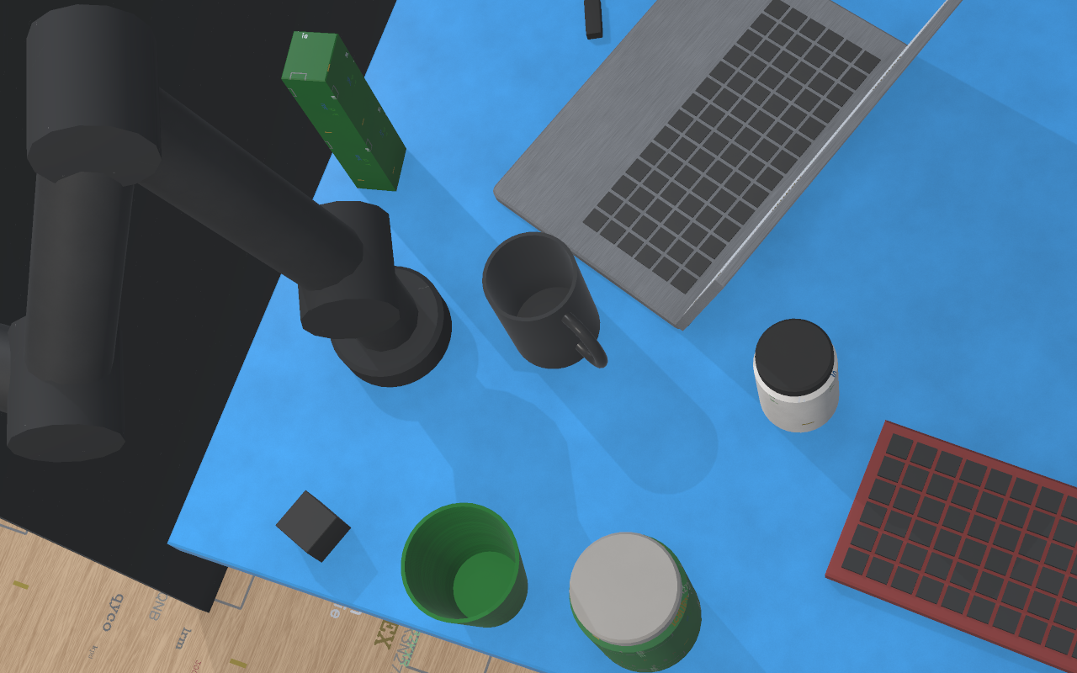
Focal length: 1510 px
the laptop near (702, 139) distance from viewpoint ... 1278 mm
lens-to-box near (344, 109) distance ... 1199 mm
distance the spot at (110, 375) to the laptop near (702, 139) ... 537 mm
